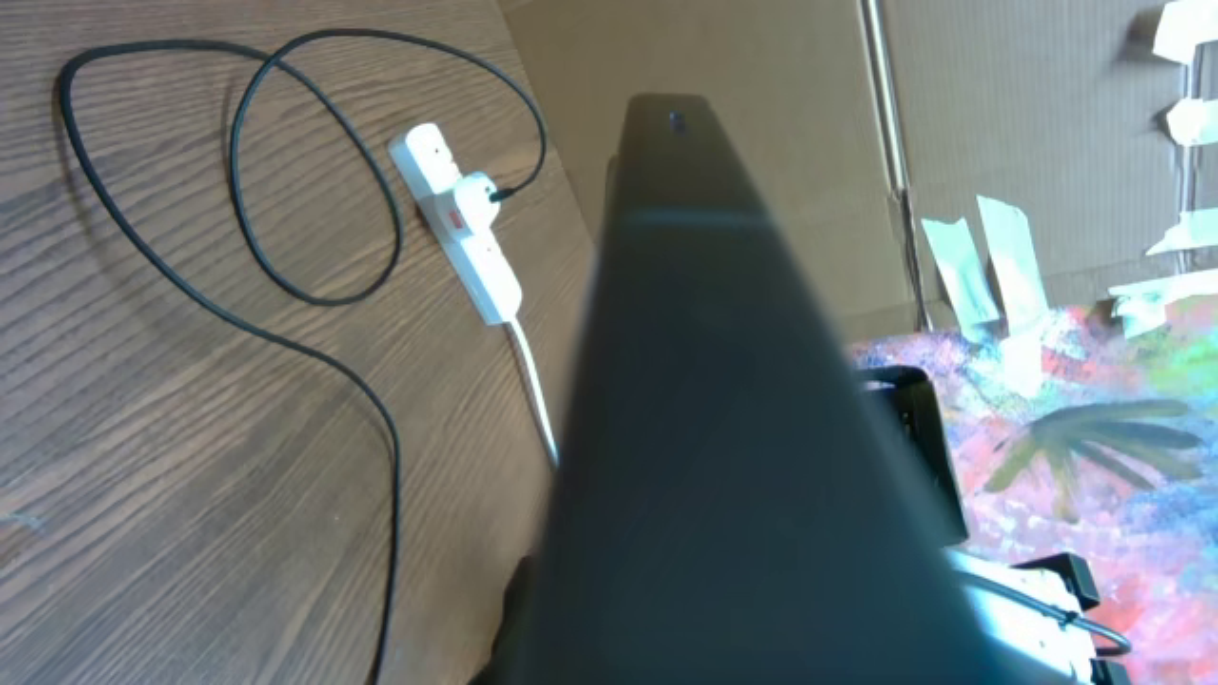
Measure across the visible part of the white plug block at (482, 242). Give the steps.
Real span ≈ 20.3 cm
Edge pixels: (417, 126), (518, 305)
Apparent span = sqrt((518 - 417)^2 + (305 - 126)^2) = 206 px
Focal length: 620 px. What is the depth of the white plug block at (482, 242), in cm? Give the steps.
Distance from the camera = focal length * real span / apparent span = 620 * 20.3 / 206 = 61.1 cm
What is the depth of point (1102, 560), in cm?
103.0
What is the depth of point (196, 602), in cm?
33.9
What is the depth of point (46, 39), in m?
0.324
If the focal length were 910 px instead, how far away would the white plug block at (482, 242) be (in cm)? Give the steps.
Distance from the camera = focal length * real span / apparent span = 910 * 20.3 / 206 = 89.7 cm
